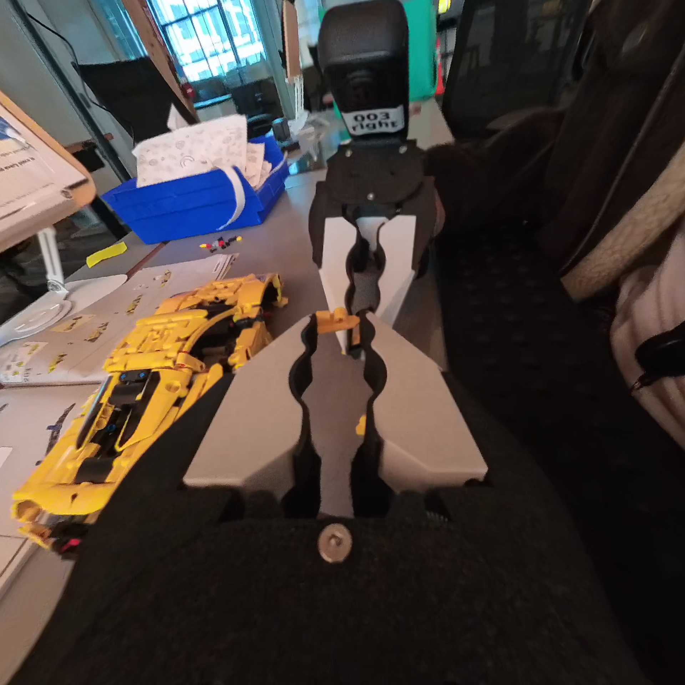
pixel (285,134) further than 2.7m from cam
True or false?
false
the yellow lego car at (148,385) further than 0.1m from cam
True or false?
true
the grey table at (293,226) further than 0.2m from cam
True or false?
true
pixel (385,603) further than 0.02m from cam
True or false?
true
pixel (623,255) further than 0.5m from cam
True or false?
false
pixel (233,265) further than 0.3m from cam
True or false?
true
